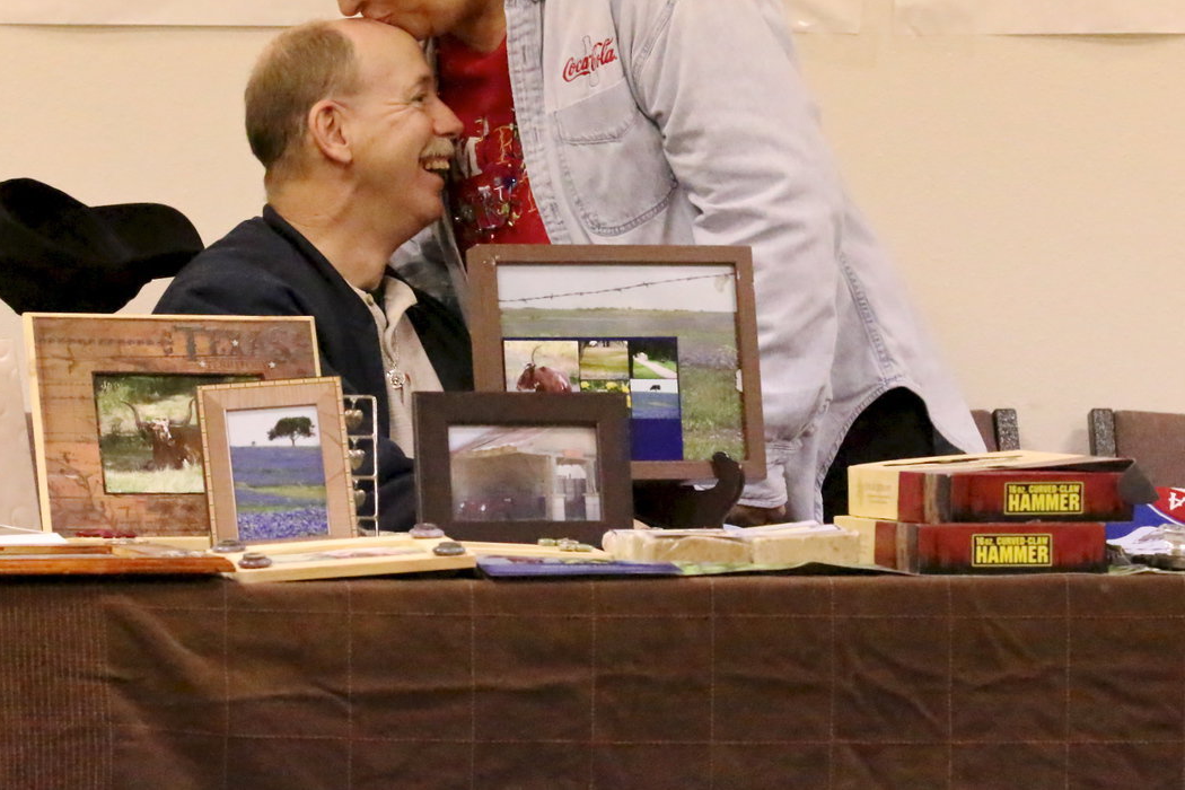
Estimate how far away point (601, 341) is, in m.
10.120
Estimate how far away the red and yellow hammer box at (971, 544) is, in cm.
978.8
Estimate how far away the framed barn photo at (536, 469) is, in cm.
996.4
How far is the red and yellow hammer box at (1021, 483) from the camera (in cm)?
983.9
